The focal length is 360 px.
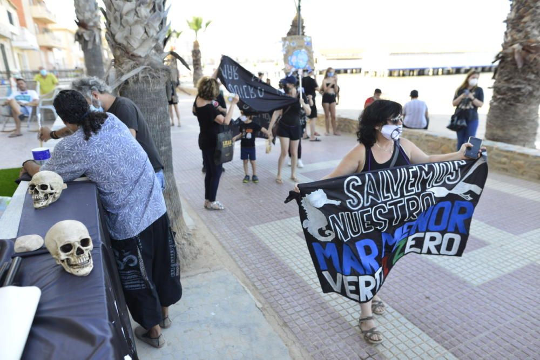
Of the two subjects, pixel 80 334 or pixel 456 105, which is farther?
pixel 456 105

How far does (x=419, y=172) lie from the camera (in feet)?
9.58

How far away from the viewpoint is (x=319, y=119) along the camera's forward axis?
12.7 metres

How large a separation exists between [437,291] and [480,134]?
348 inches

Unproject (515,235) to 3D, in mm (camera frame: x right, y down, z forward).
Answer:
(3206, 719, 4715)

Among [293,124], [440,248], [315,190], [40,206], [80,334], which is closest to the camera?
[80,334]

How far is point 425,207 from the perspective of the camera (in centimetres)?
304

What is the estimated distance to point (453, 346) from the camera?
288cm

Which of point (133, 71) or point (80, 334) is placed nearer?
point (80, 334)

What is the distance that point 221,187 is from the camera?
679cm

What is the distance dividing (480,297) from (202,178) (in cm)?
521

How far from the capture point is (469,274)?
3.87m

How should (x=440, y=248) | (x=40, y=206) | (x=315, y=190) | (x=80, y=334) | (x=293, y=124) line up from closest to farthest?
1. (x=80, y=334)
2. (x=40, y=206)
3. (x=315, y=190)
4. (x=440, y=248)
5. (x=293, y=124)

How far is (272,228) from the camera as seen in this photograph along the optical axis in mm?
5086

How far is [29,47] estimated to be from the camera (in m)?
34.3

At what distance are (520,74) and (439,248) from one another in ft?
21.0

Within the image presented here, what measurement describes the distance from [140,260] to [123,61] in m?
2.15

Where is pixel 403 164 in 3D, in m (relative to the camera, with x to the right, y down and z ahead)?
(1.11, -0.13, 3.00)

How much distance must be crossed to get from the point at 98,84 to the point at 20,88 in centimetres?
1017

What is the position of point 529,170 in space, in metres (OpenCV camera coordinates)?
(4.97, -0.19, 6.91)

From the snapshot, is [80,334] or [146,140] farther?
[146,140]

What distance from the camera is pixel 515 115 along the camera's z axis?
25.7 feet

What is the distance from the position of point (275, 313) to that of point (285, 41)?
7.40 m
